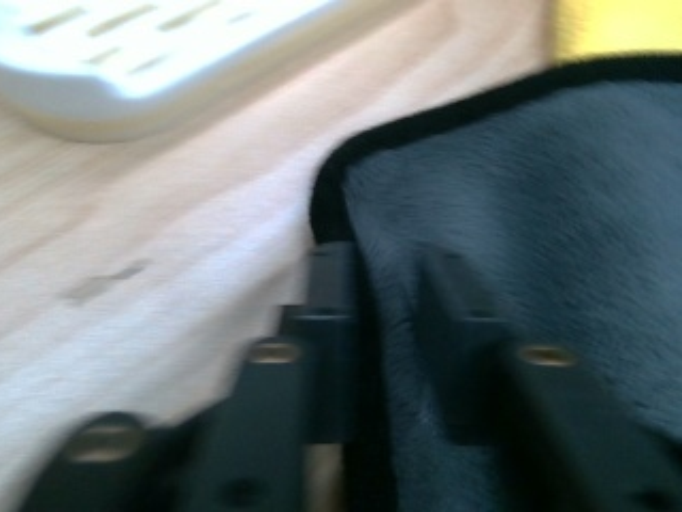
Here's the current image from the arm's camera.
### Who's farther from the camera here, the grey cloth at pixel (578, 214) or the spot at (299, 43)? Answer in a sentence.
Of the grey cloth at pixel (578, 214) and the spot at (299, 43), the one sitting further away is the spot at (299, 43).

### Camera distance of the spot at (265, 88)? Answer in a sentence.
The spot at (265, 88) sits 13.8 cm from the camera.

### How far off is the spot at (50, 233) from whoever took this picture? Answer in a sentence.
Measured from the camera, the spot at (50, 233) is 11.3 cm away.

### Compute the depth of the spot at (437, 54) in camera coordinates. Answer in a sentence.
The spot at (437, 54) is at a depth of 15.2 cm.

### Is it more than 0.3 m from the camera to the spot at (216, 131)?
no

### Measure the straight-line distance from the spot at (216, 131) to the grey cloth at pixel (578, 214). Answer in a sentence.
In the real scene, the spot at (216, 131) and the grey cloth at pixel (578, 214) are separated by 9.7 cm, point to point.

